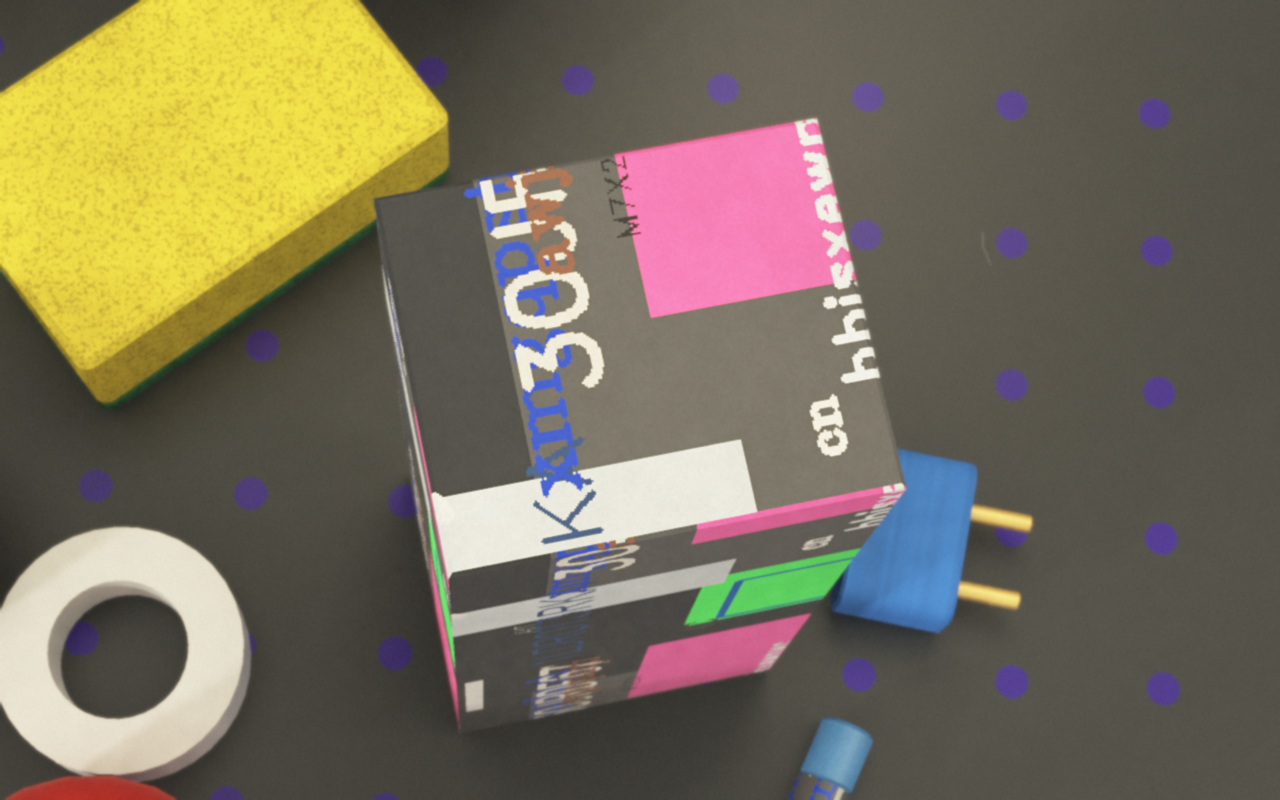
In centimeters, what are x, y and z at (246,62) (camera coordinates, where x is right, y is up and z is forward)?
(-9.2, 7.9, 58.6)

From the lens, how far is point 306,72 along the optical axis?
586 millimetres

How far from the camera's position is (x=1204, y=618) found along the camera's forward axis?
0.61m

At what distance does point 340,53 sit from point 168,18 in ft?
0.14

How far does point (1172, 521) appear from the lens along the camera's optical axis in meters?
0.61

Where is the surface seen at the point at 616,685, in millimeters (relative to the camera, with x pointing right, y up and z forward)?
(-5, -64, 565)

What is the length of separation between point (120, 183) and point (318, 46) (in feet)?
0.18

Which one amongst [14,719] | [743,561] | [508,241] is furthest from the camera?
[14,719]

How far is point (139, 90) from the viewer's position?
583mm

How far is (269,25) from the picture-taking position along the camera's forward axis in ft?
1.93

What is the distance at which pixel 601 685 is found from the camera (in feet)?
1.83

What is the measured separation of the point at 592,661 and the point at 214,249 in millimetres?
137

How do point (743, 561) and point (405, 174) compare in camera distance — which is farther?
point (405, 174)

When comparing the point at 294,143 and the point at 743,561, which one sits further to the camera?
the point at 294,143

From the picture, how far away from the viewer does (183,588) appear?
1.888ft

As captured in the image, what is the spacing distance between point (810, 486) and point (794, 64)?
10.14 inches

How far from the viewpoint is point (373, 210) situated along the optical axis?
60.5 cm

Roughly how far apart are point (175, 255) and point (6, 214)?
0.04 m

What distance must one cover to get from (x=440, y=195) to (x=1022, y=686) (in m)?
0.25

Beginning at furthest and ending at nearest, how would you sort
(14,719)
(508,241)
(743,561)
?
(14,719) > (743,561) > (508,241)

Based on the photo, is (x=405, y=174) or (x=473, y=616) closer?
(x=473, y=616)

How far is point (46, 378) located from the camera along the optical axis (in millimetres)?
605

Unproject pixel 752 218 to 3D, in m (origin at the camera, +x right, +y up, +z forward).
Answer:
(0.018, 0.030, 0.411)
